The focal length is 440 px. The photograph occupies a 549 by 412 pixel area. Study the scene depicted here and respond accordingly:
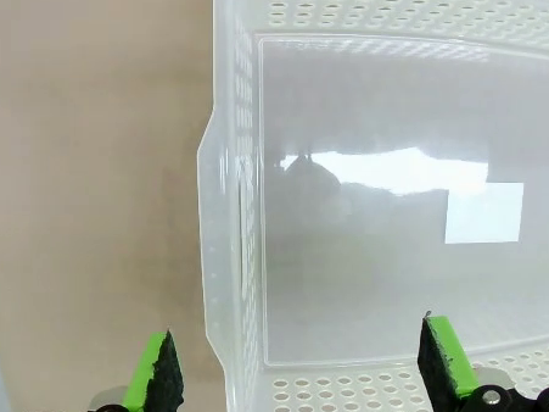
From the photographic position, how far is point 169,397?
0.12 m

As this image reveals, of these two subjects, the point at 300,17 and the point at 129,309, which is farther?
the point at 129,309

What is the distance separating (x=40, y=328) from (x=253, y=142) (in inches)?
6.77

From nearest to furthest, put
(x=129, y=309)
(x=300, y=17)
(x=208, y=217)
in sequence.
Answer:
(x=208, y=217) → (x=300, y=17) → (x=129, y=309)

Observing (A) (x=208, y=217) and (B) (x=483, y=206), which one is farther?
(B) (x=483, y=206)

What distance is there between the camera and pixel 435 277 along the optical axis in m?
0.24

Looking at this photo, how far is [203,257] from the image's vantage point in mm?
157

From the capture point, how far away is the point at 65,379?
0.804 ft

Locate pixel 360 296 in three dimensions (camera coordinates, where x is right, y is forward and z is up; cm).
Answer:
(4.8, 23.9, -5.0)

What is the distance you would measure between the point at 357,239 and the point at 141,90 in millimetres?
138

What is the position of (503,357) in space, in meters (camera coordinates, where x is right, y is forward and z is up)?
(0.145, 0.243, -0.097)

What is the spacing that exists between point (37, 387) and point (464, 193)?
0.29 m

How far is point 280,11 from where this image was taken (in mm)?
182

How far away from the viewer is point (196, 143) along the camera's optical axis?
22.2 centimetres

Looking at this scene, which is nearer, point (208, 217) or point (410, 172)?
point (208, 217)

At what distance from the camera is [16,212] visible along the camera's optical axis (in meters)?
0.23

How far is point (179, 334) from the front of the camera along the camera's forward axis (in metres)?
0.24

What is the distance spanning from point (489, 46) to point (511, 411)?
0.636ft

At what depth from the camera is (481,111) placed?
222mm

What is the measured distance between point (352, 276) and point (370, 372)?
0.06 meters

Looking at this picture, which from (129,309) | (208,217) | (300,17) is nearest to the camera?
(208,217)

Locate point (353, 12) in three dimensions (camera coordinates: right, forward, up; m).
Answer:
(0.035, 0.184, 0.087)

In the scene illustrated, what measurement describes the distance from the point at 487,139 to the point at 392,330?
4.81 inches
